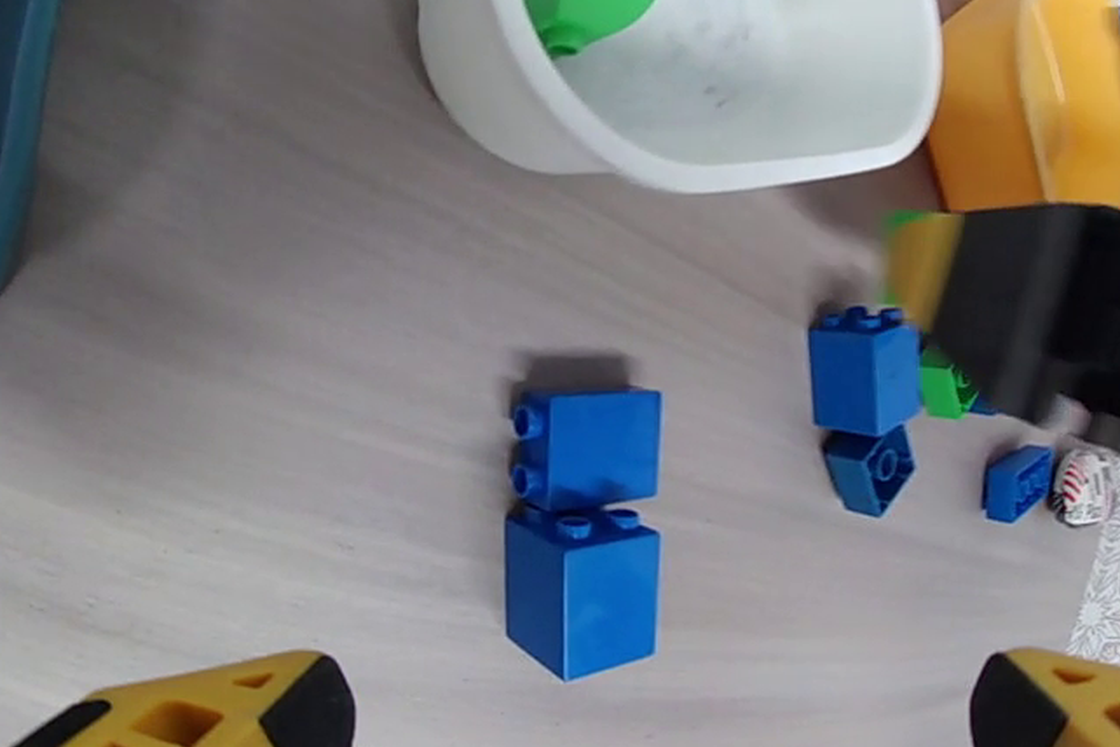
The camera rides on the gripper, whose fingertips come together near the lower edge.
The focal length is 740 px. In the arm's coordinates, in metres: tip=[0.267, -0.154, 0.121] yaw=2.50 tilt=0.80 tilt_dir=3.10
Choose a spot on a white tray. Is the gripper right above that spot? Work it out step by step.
White tray: pixel (782, 61)
Going straight down, the gripper lands at: (357, 528)
Offset right in the picture ≈ 0.147 m
Offset up in the picture ≈ 0.147 m
Picture right, in the arm's axes = (cos(yaw), sin(yaw)) = (cos(2.50), sin(2.50)) = (-0.801, 0.598)
Picture up, in the arm's axes = (-sin(yaw), cos(yaw)) = (-0.598, -0.801)
Move = offset right × picture right + offset up × picture up = 0.147 × (-0.801, 0.598) + 0.147 × (-0.598, -0.801) = (-0.206, -0.030) m
Goal = tip + move = (0.267, -0.154) + (-0.206, -0.030) = (0.061, -0.184) m
Length of the move = √((-0.206)² + (-0.030)²) = 0.208 m
Lined up (within 0.02 m)? 0.208 ≥ 0.02, so no
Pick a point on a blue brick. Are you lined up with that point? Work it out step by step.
Blue brick: pixel (580, 569)
Going straight down, the gripper lands at: (357, 528)
Offset right in the picture ≈ 0.048 m
Offset up in the picture ≈ -0.010 m
Picture right, in the arm's axes = (cos(yaw), sin(yaw)) = (cos(2.50), sin(2.50)) = (-0.801, 0.598)
Picture up, in the arm's axes = (-sin(yaw), cos(yaw)) = (-0.598, -0.801)
Move = offset right × picture right + offset up × picture up = 0.048 × (-0.801, 0.598) + (-0.010) × (-0.598, -0.801) = (-0.032, 0.037) m
Goal = tip + move = (0.267, -0.154) + (-0.032, 0.037) = (0.235, -0.117) m
Length of the move = √((-0.032)² + 0.037²) = 0.049 m
Lined up (within 0.02 m)? 0.049 ≥ 0.02, so no
